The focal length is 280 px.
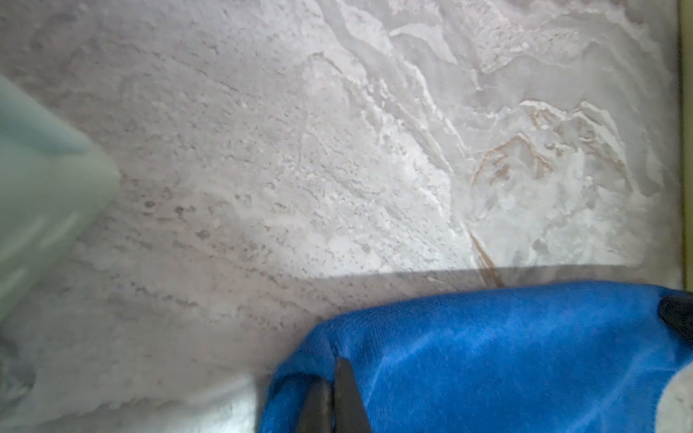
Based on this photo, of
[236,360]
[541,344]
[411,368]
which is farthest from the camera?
[541,344]

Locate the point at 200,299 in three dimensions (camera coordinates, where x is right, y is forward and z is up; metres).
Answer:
(-0.049, 0.093, -0.026)

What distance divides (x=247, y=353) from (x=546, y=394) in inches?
6.38

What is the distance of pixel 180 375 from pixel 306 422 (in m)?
0.050

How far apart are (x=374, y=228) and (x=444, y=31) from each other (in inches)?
3.66

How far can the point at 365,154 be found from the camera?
0.387ft

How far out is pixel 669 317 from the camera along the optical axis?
0.213m

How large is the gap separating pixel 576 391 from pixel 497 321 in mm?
76

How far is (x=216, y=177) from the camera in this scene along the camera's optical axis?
0.093m

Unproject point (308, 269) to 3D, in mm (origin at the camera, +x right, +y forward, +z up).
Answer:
(-15, 109, -19)

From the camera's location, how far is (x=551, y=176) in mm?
172

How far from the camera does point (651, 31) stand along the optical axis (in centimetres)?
21.7

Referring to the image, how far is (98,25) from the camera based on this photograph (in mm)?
78

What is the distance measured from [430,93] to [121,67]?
4.61 inches

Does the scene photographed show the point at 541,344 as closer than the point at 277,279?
No

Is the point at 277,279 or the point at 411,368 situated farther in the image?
the point at 411,368

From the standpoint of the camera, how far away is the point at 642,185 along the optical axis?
0.219m

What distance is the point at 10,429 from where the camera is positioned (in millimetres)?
73

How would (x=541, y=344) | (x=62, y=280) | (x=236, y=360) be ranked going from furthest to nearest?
(x=541, y=344), (x=236, y=360), (x=62, y=280)

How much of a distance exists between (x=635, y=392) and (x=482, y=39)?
0.256m

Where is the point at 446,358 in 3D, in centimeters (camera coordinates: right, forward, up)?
(4.6, 13.4, -6.1)

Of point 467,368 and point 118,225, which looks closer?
point 118,225

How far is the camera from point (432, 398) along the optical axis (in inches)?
5.18
